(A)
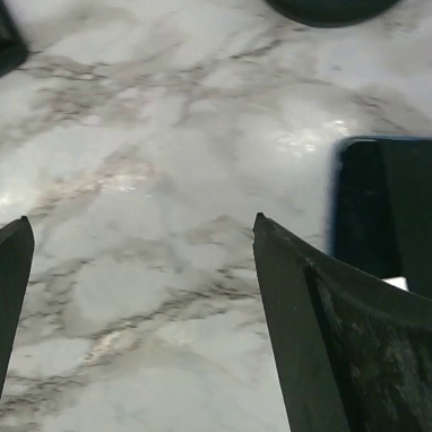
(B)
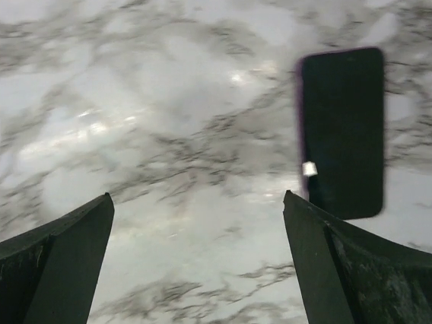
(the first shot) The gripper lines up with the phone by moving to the right.
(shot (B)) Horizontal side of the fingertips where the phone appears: right
